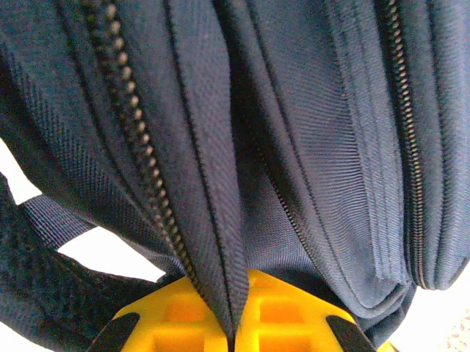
- Depth of the spot at (105,242) minus depth of the spot at (161,321)?
- 11.7 centimetres
- Depth of the spot at (447,337) minus depth of the spot at (311,317)?
- 64.6 centimetres
- Depth of the spot at (100,236) minus depth of the spot at (124,313)?
- 11.1 centimetres
- How far back from the lens is the spot at (244,292)?
- 6.6 centimetres
- How long would a straight line from the spot at (244,292) to the spot at (124,313) be?
- 2.8 centimetres
